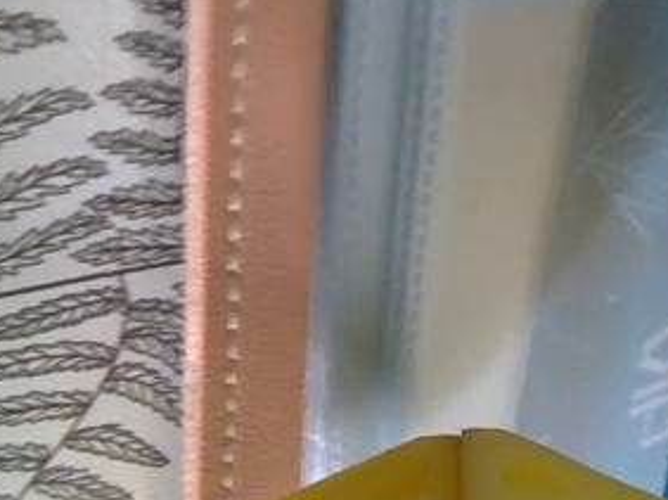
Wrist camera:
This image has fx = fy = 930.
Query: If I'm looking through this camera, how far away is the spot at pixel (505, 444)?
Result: It's 3.5 inches away.
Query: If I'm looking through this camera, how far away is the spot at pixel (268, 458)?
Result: It's 3.8 inches away.
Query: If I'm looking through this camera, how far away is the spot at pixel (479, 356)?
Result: It's 4.2 inches away.
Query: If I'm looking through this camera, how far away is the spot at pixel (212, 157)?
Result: It's 3.2 inches away.
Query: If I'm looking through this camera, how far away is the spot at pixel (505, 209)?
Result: It's 3.9 inches away.
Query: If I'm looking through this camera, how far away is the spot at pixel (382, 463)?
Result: It's 3.4 inches away.
